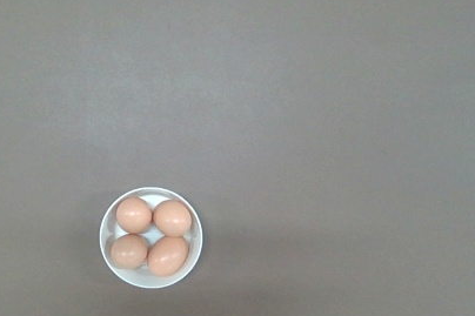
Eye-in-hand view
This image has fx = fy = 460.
Input: Photographed from the same distance, which would take up fewer pixels in the image, the egg located at [167, 256] or the white bowl located at [141, 277]?
Output: the egg
Input: If your backpack had only a little room left, which would be harder to squeeze in: the egg located at [167, 256] or the white bowl located at [141, 277]?
Output: the white bowl
